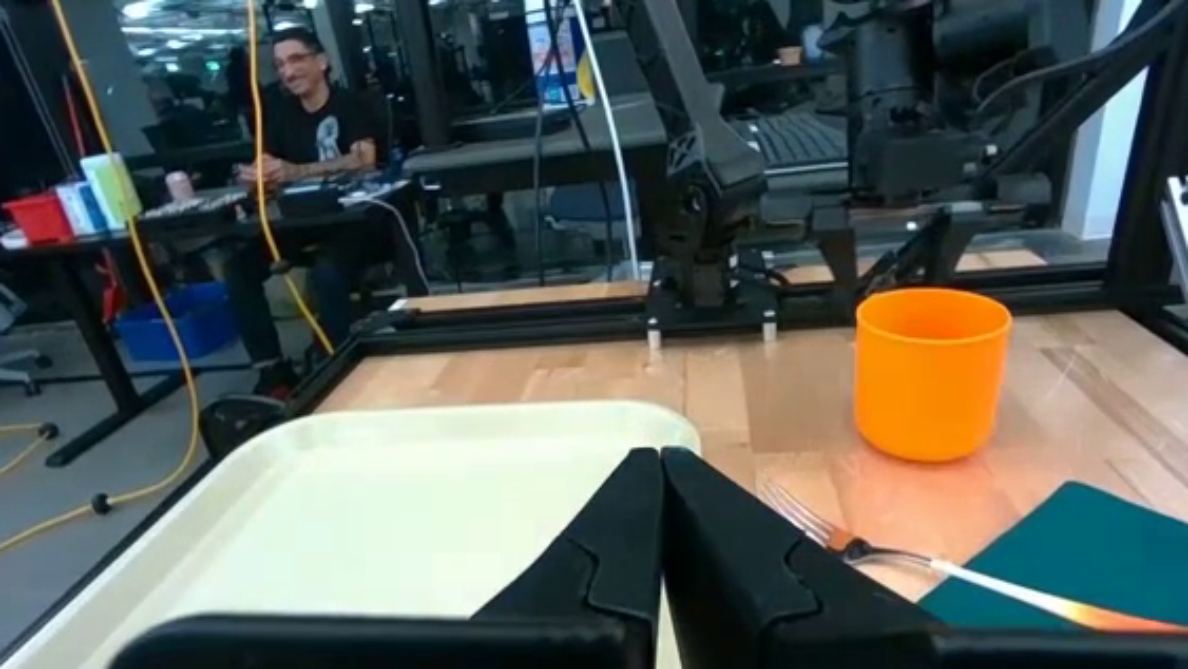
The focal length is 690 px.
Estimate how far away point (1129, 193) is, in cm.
56.7
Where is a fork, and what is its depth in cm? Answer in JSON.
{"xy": [885, 553], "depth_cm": 36.3}
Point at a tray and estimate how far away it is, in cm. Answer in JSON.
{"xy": [334, 505], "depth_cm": 46.7}
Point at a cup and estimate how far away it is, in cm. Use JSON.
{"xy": [931, 374], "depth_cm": 39.5}
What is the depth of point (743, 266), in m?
0.660
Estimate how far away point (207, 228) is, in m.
1.745
